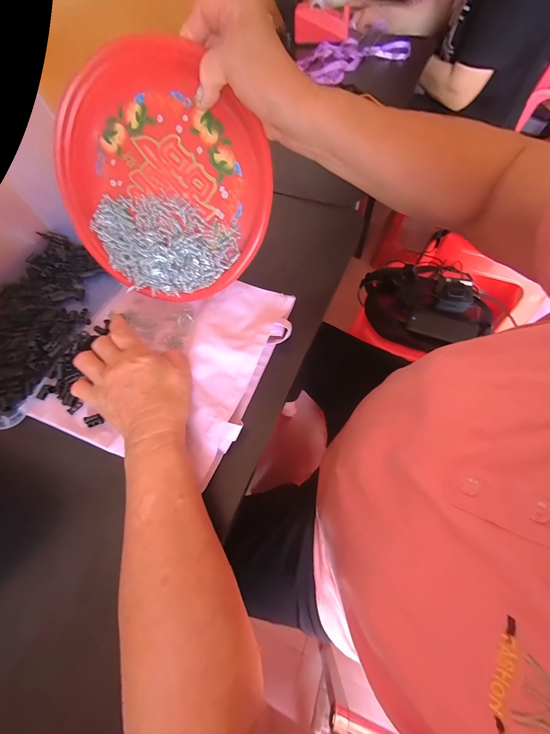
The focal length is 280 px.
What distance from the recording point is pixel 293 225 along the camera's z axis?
517 millimetres

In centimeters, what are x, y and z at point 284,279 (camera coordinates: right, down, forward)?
(2.0, -18.0, 57.9)

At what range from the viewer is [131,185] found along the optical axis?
329 mm

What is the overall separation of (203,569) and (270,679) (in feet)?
2.70

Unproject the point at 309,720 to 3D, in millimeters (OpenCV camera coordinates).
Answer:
(84, 861, 685)

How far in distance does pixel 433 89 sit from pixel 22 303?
1.13 metres

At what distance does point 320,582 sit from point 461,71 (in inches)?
46.99

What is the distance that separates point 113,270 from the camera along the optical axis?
1.147 feet

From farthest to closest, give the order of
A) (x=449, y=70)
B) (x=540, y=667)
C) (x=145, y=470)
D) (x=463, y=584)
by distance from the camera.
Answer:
(x=449, y=70), (x=145, y=470), (x=463, y=584), (x=540, y=667)

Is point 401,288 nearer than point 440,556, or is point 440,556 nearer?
point 440,556

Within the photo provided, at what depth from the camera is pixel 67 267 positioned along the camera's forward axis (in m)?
0.42

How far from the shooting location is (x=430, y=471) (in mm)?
217

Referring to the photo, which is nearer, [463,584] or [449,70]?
[463,584]

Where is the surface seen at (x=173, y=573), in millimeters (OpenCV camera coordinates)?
(-70, 143, 194)

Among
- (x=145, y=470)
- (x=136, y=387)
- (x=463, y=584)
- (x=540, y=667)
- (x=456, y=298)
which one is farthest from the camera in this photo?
(x=456, y=298)

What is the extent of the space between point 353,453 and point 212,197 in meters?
0.34

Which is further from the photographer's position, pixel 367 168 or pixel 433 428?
pixel 367 168

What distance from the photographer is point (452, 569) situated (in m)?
0.17

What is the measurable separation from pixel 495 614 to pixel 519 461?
0.09 metres

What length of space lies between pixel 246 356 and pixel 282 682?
3.023ft

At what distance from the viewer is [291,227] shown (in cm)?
52.1

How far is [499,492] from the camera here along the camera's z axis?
6.94 inches

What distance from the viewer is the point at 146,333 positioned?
0.37 meters
